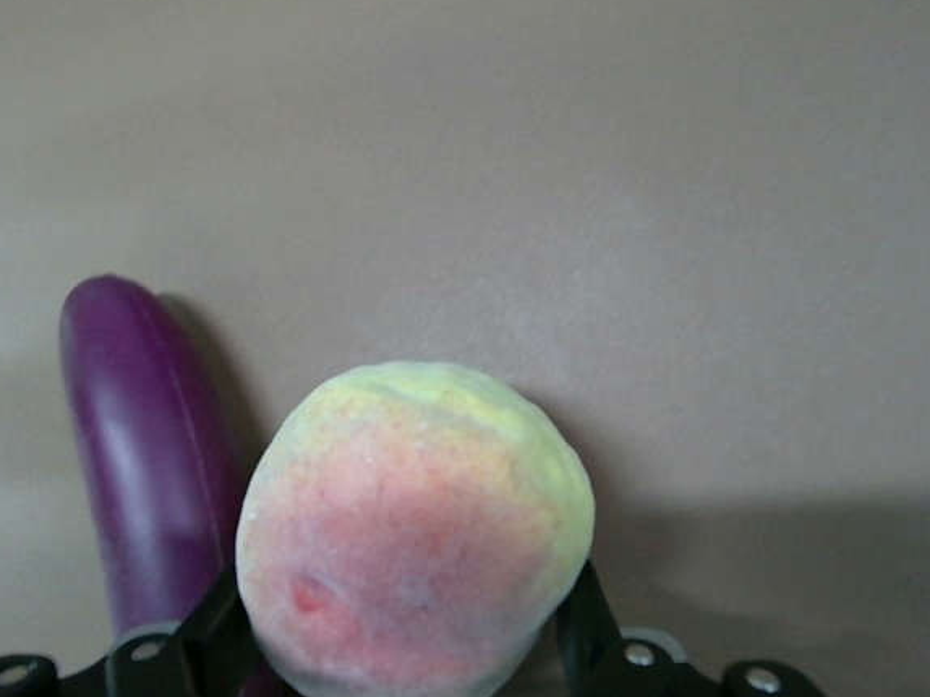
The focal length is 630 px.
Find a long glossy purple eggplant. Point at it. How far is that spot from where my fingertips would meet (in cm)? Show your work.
Where the fingertips would meet: at (416, 582), depth ≈ 16.4 cm
Long glossy purple eggplant: at (164, 469), depth ≈ 16.4 cm
Forward = object depth - fingertip depth = 16.4 - 16.4 = 0.0 cm
Right of the fingertips ≈ -6.6 cm
Down from the fingertips ≈ -3.0 cm
Total distance = sqrt(forward^2 + right^2 + down^2) = sqrt(0.0^2 + (-6.6)^2 + (-3.0)^2) = 7.2 cm
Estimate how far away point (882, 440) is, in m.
0.146
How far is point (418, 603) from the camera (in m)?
0.111
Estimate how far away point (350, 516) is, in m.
0.114
